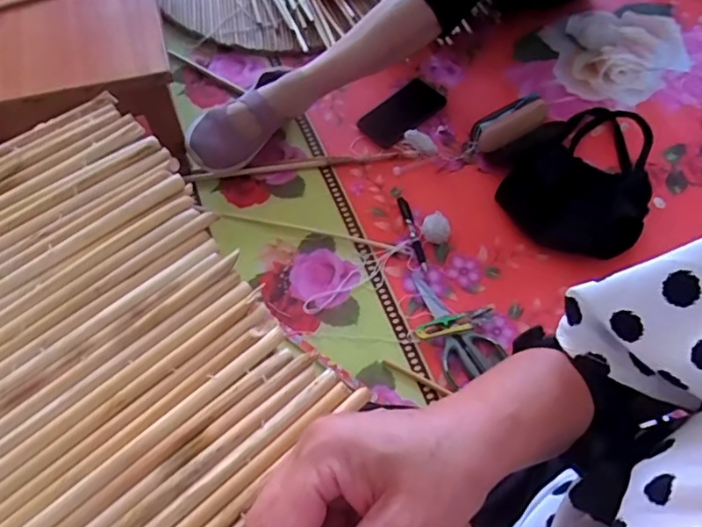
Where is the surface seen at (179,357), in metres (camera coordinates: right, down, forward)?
(-0.100, 0.055, 0.326)

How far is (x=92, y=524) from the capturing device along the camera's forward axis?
28.4 cm

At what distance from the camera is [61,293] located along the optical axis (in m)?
0.331

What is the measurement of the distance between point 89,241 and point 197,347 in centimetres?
9.7

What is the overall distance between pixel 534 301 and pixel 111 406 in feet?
2.174

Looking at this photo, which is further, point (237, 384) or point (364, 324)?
point (364, 324)

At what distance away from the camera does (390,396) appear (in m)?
0.752

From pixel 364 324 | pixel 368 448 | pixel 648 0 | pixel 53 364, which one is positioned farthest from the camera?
pixel 648 0

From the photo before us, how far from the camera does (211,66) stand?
39.79 inches

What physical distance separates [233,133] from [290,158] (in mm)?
109

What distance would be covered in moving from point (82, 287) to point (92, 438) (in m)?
0.090

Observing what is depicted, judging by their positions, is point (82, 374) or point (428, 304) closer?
point (82, 374)

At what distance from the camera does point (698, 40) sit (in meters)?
1.112

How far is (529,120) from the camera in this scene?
94.1cm

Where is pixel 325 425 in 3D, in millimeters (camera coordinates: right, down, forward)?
(-11, 71, 245)

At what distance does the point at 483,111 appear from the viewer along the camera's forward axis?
3.304 feet

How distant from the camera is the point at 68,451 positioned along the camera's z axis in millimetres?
297

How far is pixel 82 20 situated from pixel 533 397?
29.98 inches

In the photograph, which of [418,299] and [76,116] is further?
[418,299]

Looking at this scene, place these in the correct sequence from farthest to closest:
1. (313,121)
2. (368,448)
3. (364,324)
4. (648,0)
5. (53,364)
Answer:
(648,0) → (313,121) → (364,324) → (53,364) → (368,448)

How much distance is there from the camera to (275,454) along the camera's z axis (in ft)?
1.016

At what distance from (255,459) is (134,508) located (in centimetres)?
6.5

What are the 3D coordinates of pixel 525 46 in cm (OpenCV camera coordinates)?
(32.9, -41.1, 105.0)
